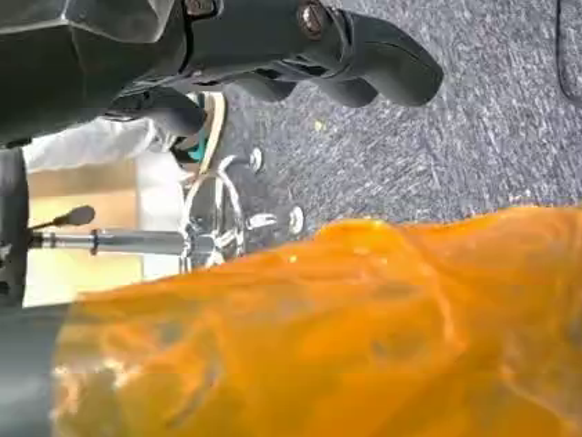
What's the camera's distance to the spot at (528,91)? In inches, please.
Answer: About 20.9 inches
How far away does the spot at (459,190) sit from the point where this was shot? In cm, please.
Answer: About 59.1 centimeters
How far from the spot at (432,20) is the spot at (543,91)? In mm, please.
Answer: About 167 millimeters
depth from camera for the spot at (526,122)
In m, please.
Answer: About 0.533 meters
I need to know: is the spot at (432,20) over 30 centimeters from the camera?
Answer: Yes
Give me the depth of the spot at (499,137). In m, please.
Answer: About 0.554 meters
